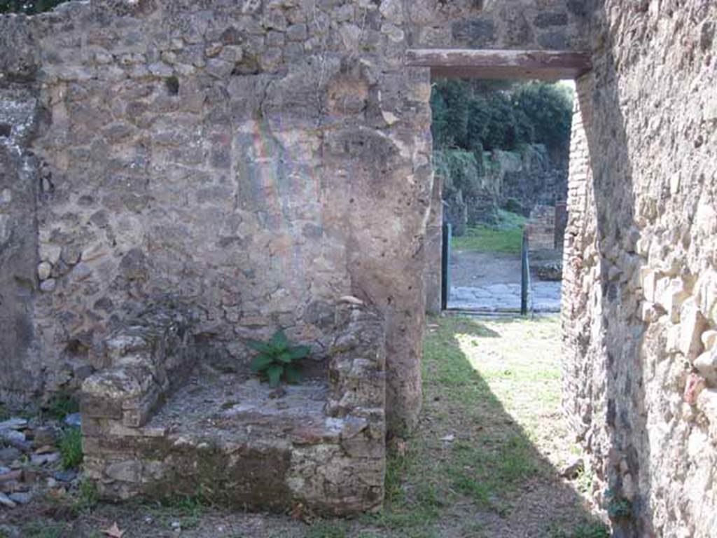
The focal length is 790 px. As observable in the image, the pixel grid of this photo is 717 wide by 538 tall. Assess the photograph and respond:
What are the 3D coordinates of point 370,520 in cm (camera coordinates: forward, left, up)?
(443, -6, -140)

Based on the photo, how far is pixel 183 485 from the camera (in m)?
4.45

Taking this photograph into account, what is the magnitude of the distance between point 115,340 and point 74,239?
1.24 m

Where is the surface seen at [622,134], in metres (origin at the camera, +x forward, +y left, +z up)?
(4.40, -1.46, 0.75)

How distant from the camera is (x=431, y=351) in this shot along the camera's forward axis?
892cm

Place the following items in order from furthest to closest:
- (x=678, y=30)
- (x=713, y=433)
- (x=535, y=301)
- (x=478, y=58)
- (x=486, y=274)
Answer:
(x=486, y=274), (x=535, y=301), (x=478, y=58), (x=678, y=30), (x=713, y=433)

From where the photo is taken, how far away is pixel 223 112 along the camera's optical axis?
561cm

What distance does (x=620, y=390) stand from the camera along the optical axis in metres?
4.39

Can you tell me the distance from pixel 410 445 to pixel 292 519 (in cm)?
148

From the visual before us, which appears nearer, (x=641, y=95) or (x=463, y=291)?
(x=641, y=95)

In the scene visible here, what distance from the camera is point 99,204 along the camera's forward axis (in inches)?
227

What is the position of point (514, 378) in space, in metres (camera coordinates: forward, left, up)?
(7.78, -1.53, -1.07)

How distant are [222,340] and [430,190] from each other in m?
1.85

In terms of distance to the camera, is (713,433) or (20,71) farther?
(20,71)

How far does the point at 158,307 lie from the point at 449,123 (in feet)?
67.1

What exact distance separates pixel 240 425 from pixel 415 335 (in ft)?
5.28

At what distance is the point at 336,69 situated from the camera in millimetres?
5461

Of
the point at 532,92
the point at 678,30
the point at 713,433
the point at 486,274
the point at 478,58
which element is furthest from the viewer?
the point at 532,92

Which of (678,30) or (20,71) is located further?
(20,71)

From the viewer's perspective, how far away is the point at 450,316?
1130 centimetres

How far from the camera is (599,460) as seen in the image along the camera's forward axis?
490 centimetres

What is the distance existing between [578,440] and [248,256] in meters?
2.71

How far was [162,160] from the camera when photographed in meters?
5.70
